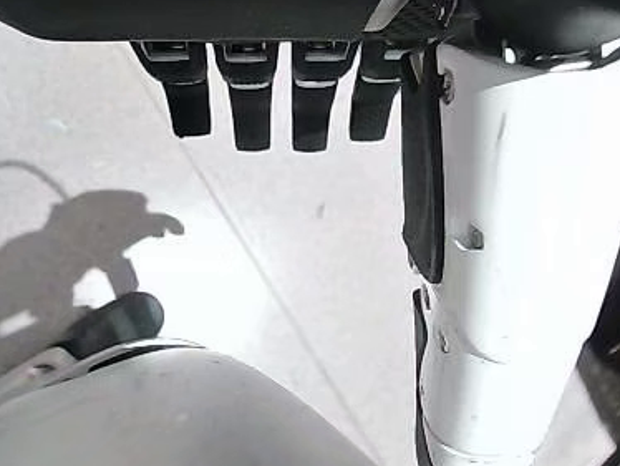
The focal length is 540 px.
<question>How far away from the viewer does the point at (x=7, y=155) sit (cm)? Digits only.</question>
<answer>50.2</answer>
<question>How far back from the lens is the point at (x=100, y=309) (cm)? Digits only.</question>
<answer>54.3</answer>
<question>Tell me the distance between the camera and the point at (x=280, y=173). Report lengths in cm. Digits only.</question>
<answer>59.0</answer>
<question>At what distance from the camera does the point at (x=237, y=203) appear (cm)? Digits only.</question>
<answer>57.4</answer>
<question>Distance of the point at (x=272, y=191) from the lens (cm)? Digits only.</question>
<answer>58.8</answer>
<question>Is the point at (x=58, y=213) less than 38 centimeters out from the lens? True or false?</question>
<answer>False.</answer>
